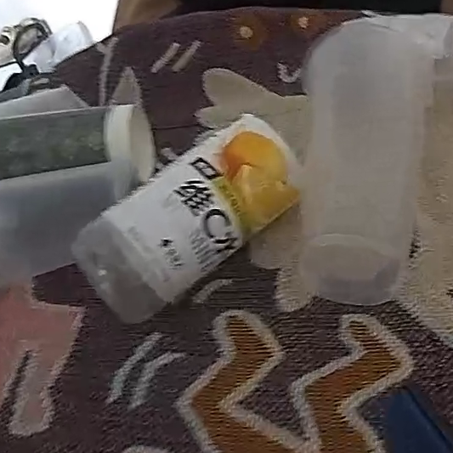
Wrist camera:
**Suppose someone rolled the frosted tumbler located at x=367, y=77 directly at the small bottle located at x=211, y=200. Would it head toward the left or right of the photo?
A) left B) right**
A)

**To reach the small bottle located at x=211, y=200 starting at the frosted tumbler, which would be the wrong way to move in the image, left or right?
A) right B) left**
A)

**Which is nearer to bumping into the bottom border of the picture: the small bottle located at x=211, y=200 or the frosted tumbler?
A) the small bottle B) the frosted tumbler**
A)

